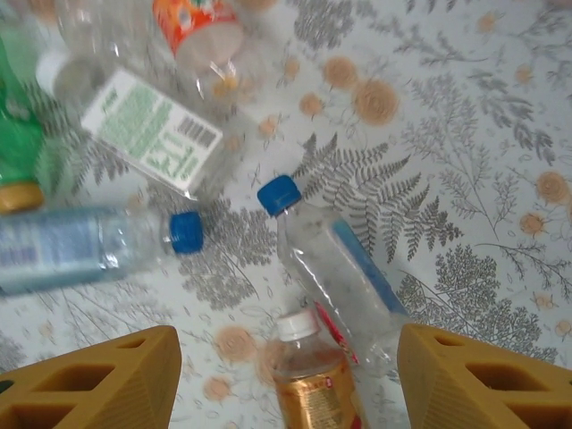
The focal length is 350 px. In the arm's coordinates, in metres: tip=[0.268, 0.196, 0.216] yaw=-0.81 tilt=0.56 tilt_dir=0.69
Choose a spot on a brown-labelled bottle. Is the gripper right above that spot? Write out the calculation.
Brown-labelled bottle: at (312, 389)
Going straight down, the gripper lands at: (277, 278)
Gap right in the image ~ 0.022 m
Gap up in the image ~ -0.069 m
Image right, in the arm's axes = (cos(yaw), sin(yaw)) = (cos(-0.81), sin(-0.81)) = (0.689, -0.724)
Image up, in the arm's axes = (-sin(yaw), cos(yaw)) = (0.724, 0.689)
Move = gap right * image right + gap up * image up = 0.022 * (0.689, -0.724) + (-0.069) * (0.724, 0.689) = (-0.035, -0.063) m
Goal = tip + move = (0.268, 0.196) + (-0.035, -0.063) = (0.233, 0.133) m
Length of the move = sqrt((-0.035)**2 + (-0.063)**2) = 0.072 m
Lined up (within 0.02 m)? 0.072 >= 0.02, so no
